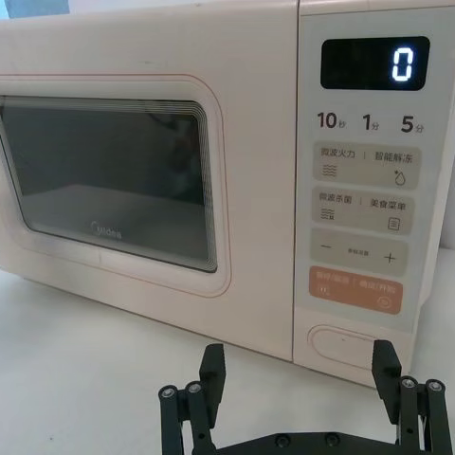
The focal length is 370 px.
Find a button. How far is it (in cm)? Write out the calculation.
Pixel: (377, 255)
Endpoints: (310, 245), (406, 259)
Size in the image = √((406 − 310)² + (259 − 245)²) = 97 px
True size ≈ 5.6 cm
Distance = focal length × true size / size in the image = 370 × 5.6 / 97 = 21.4 cm
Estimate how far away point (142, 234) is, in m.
0.300
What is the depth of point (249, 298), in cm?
27.0
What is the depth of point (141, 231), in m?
0.299
